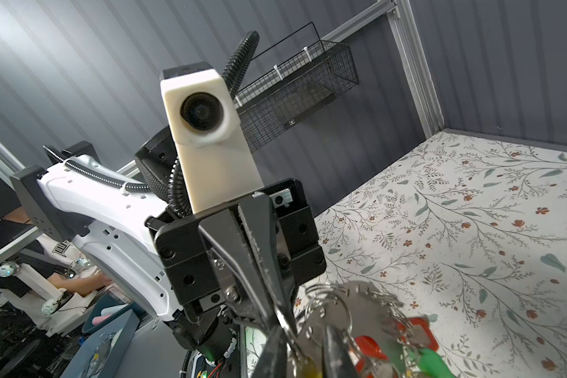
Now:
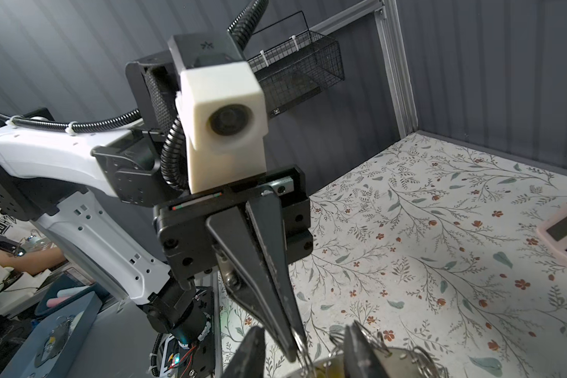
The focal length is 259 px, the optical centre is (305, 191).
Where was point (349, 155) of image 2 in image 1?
[372, 161]
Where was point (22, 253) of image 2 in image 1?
[72, 274]
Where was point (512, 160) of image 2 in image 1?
[556, 150]
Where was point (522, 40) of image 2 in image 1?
[554, 16]
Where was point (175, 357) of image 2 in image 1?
[203, 374]
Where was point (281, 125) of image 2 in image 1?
[299, 136]
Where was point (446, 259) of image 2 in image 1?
[484, 265]
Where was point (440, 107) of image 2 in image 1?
[466, 102]
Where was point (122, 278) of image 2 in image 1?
[149, 295]
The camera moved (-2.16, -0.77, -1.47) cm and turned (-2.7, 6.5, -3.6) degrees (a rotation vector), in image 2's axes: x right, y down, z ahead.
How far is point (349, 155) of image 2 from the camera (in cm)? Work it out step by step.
Match in image 1: (372, 161)
Lens distortion: small
With the camera's turn undone = (372, 161) rotated by (2.7, -6.5, 3.6) degrees = (344, 153)
Parallax in x = 344 - 349 = -5 px, too small to triangulate
Depth ≈ 86.9 cm
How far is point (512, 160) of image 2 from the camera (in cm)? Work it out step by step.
Match in image 1: (556, 150)
Lens distortion: small
With the camera's turn undone = (556, 150) rotated by (2.7, -6.5, 3.6) degrees = (508, 156)
Parallax in x = 508 - 512 = -4 px, too small to triangulate
Depth ≈ 56.3 cm
